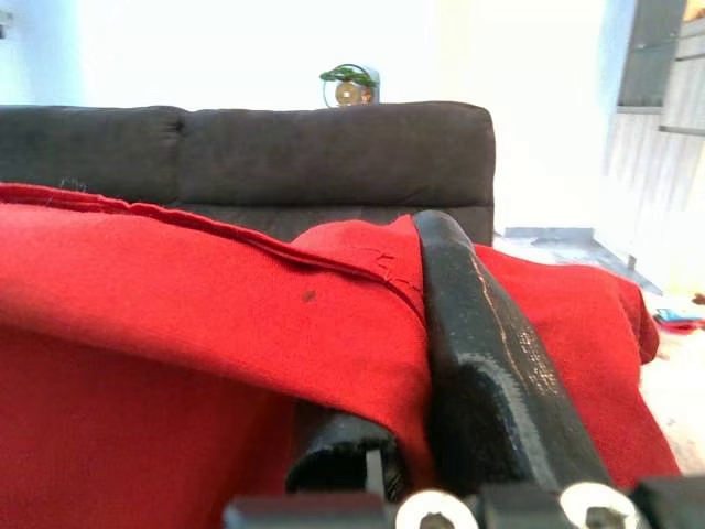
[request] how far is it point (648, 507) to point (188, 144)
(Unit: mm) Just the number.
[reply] 1011
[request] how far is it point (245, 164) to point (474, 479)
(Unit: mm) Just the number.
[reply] 910
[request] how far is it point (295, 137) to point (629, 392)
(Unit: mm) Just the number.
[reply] 884
